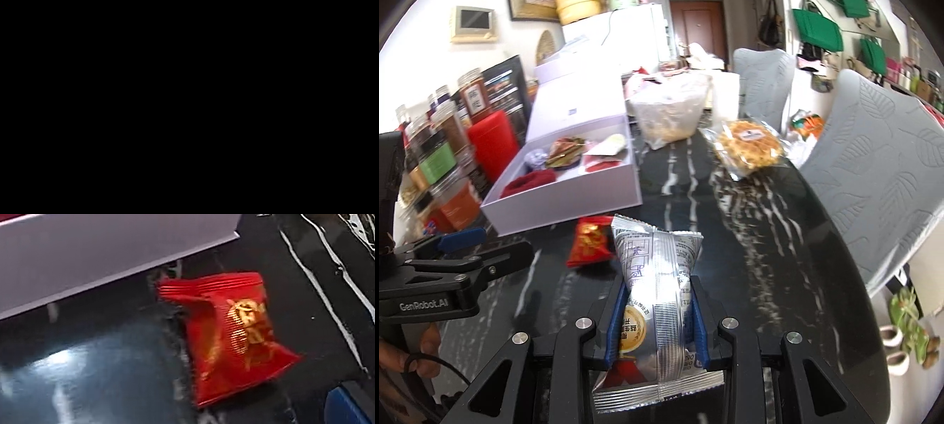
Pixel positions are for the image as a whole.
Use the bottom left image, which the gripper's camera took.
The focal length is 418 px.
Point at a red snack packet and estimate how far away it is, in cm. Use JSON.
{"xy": [232, 335], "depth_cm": 17.2}
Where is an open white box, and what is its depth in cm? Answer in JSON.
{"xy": [32, 271], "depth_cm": 18.2}
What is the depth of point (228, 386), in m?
0.17
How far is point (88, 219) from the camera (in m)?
0.18
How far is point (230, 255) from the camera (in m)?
0.24
